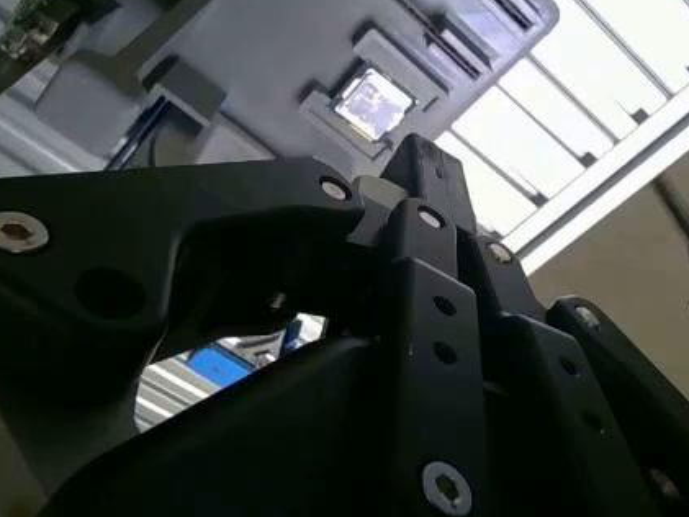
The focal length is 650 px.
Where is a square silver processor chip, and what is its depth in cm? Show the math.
Location: (373, 105)
Endpoints: (348, 82), (397, 124)
Size in pixels = sqrt((397 - 348)^2 + (124 - 82)^2) = 65 px
Actual size ≈ 3.5 cm
Depth = focal length * actual size / size in pixels = 650 * 3.5 / 65 = 35.0 cm
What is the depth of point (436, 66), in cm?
35.2
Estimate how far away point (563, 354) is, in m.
0.094
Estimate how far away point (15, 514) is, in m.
0.062
